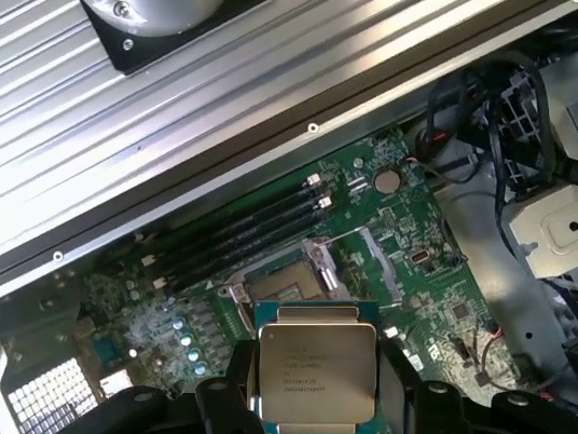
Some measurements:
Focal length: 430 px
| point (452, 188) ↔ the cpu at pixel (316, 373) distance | 10.8 inches |
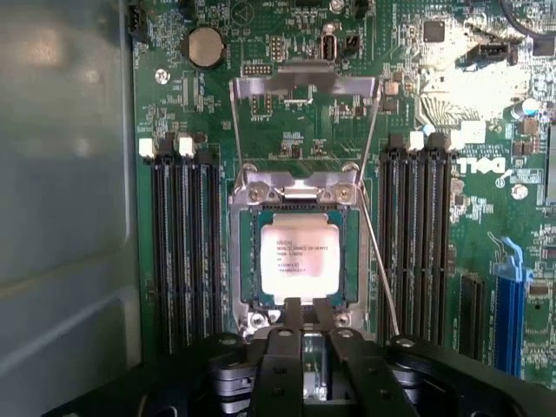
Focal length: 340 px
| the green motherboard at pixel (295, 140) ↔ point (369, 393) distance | 5.4 inches |
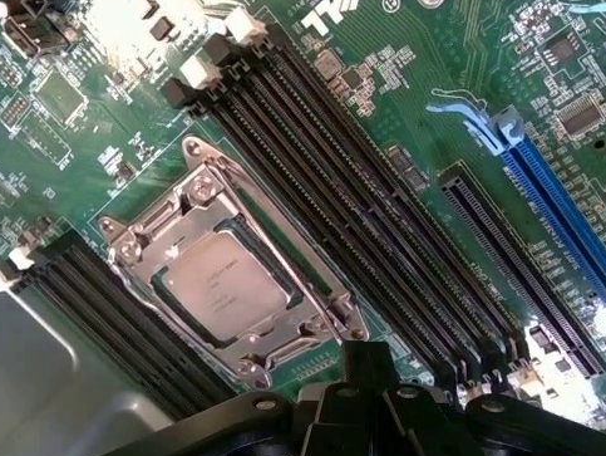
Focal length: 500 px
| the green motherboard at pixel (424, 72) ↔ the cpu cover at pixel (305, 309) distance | 3.7 inches |
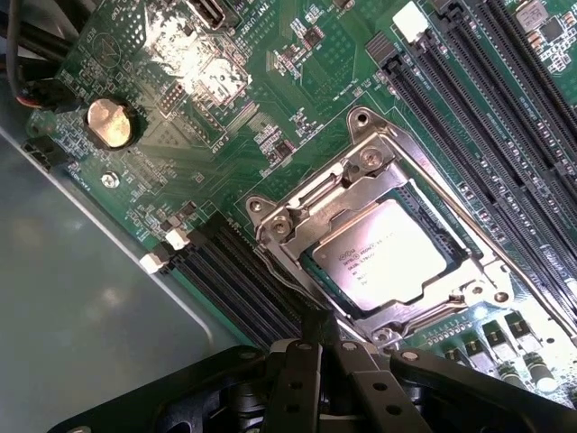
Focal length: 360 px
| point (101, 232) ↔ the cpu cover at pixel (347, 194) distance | 4.6 inches |
